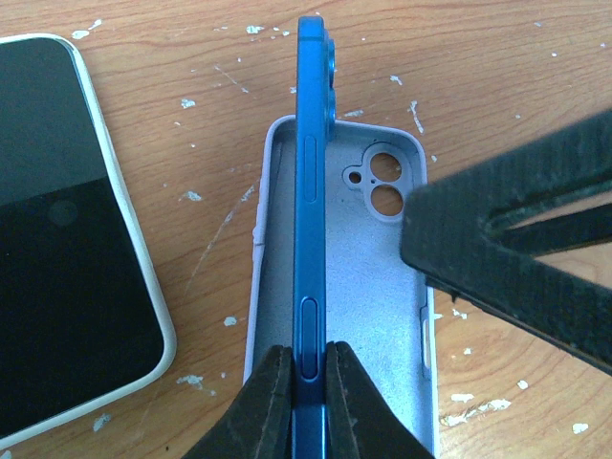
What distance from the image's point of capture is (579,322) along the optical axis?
0.175 feet

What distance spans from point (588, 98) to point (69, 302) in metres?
0.294

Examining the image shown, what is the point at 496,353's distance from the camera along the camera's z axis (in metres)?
0.170

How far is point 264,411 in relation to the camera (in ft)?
0.198

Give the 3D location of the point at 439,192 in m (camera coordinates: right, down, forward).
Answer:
(0.025, -0.007, 0.069)

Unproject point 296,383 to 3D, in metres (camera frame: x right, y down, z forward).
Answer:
(-0.001, 0.033, 0.080)

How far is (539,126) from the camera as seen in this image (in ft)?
0.697

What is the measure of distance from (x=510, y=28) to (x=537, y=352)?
0.192 meters

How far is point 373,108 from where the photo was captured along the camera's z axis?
193 millimetres

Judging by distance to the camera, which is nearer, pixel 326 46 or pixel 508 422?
pixel 326 46

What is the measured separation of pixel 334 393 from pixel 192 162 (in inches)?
5.05

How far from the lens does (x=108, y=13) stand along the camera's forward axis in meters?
0.179

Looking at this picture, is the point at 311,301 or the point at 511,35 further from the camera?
the point at 511,35

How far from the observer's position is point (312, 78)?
10.0 cm

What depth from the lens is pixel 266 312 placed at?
0.154 meters

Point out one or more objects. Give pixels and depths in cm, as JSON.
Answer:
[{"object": "open lilac case", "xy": [375, 287], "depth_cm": 16.4}, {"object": "blue phone", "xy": [311, 191], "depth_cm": 9.2}]

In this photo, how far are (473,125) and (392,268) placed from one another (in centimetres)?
9.8

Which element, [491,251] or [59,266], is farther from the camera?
[59,266]
